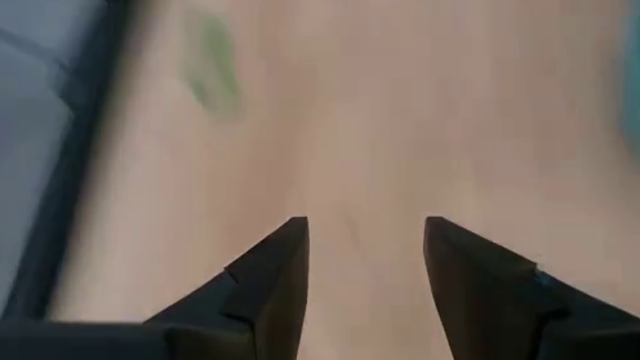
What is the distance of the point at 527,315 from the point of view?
0.062 m

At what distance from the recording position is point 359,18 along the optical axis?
256 mm

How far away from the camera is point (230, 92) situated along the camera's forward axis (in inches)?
10.90

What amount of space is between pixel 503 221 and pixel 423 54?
10.3cm

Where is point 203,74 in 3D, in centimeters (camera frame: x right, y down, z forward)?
(-8.0, -7.3, 28.8)

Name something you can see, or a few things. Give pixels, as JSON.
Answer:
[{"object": "green rubber band", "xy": [209, 61]}]

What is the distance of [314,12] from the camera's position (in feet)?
0.880

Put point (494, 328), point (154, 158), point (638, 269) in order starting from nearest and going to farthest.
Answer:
point (494, 328) → point (638, 269) → point (154, 158)

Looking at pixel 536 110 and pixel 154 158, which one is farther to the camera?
pixel 154 158

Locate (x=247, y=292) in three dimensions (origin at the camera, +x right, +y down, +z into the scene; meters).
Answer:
(-0.011, 0.018, 0.067)

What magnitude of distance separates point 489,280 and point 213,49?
0.263 meters

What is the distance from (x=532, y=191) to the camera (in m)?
0.201

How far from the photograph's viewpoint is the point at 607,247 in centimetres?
18.6

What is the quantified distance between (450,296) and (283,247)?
1.52 inches

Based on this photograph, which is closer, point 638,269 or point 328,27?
point 638,269

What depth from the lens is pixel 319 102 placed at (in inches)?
9.94

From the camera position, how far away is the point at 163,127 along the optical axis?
0.289 metres

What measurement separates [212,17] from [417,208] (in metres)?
0.199
